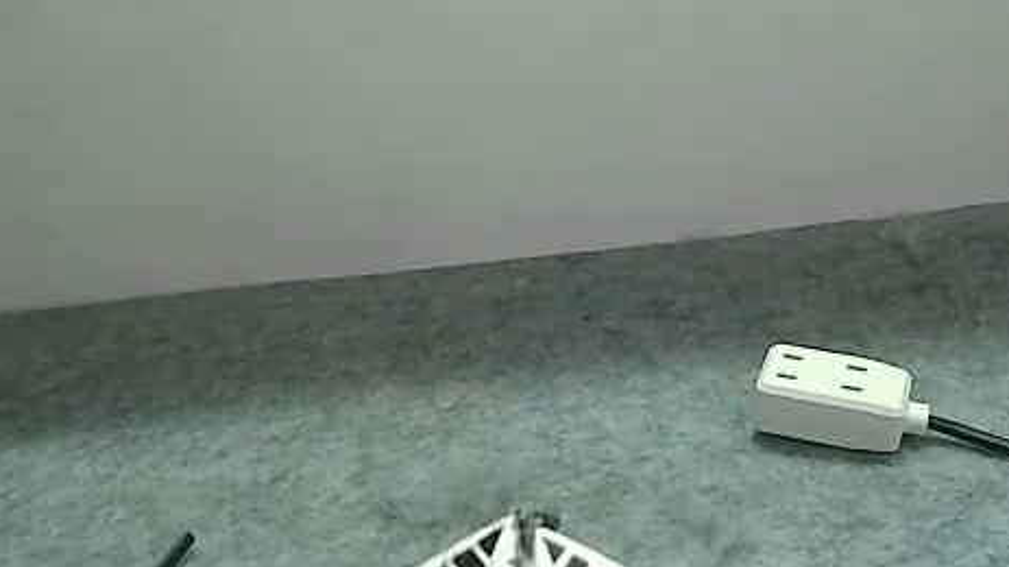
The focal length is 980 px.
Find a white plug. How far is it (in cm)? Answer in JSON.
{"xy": [811, 395], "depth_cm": 32.5}
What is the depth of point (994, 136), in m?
0.44
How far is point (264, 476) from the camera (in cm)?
36.2
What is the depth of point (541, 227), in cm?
46.7
